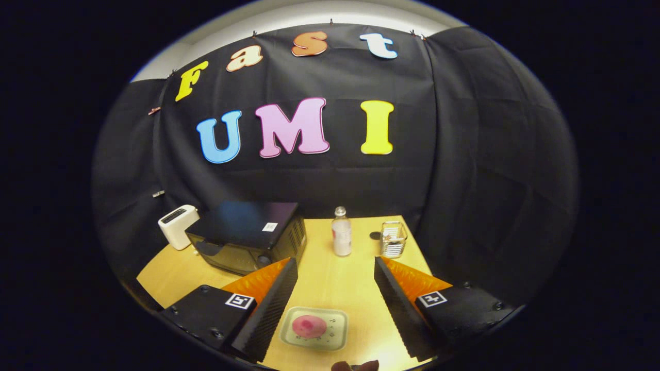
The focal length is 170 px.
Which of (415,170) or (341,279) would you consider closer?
(341,279)

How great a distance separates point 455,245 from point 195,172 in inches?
64.06

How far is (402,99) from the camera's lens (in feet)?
2.238

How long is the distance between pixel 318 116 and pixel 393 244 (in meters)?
0.700

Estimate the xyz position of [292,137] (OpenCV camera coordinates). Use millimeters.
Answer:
(-204, -308, 769)

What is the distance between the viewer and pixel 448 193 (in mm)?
762

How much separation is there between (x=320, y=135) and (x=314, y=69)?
41.4 centimetres

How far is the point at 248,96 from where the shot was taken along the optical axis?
661 millimetres

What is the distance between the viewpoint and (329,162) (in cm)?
82.5

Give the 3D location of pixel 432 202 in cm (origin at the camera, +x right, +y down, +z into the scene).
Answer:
(58.2, 6.8, 87.9)

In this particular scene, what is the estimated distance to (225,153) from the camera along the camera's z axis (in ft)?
2.586

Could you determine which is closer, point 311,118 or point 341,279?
point 341,279

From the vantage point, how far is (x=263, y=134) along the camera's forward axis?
2.483 ft

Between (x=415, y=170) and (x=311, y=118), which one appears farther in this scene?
(x=415, y=170)

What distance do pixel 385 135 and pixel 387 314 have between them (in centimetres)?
82.5

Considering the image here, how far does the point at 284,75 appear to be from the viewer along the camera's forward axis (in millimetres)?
623

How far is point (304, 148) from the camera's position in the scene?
0.794 meters
